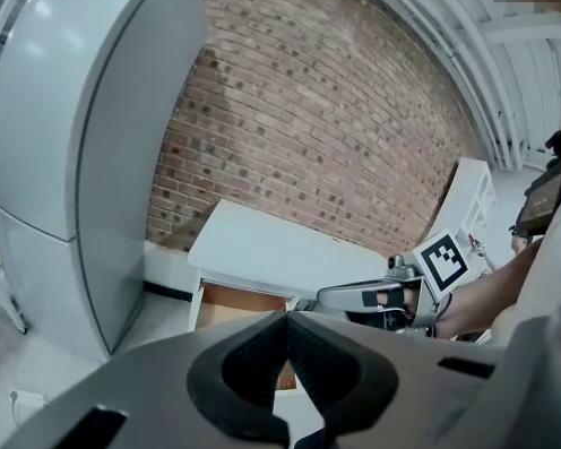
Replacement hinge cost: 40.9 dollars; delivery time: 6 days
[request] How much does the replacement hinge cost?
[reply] The replacement hinge costs 40.9 dollars.
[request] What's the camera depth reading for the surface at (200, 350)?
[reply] About 5.5 cm.
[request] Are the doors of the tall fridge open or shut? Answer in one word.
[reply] Shut
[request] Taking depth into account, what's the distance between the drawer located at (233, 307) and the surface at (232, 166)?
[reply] About 68.0 cm.
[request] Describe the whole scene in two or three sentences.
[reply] A wide-angle view shows a room with a brick wall, a pale fridge on the left and a white cabinet with a brown interior in the middle. On the right, a person's arm reaches in beside a device carrying a black-and-white square marker. Dark gripper fingers show at the bottom edge of the view.
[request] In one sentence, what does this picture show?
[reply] It shows a gripper's view of a room with a brick wall, a large fridge, a white piece of furniture and a person's arm next to a device with a square marker.
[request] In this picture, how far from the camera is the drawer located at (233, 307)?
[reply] About 56.1 cm.
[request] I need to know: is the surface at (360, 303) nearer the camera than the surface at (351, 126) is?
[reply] Yes.
